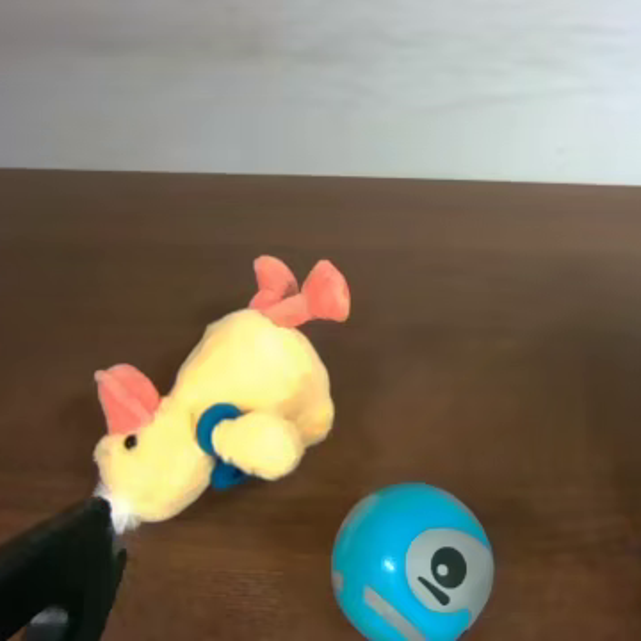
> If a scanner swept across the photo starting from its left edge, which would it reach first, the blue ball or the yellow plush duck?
The yellow plush duck.
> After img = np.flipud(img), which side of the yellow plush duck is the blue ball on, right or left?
Right.
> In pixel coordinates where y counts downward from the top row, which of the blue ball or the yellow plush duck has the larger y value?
The blue ball.
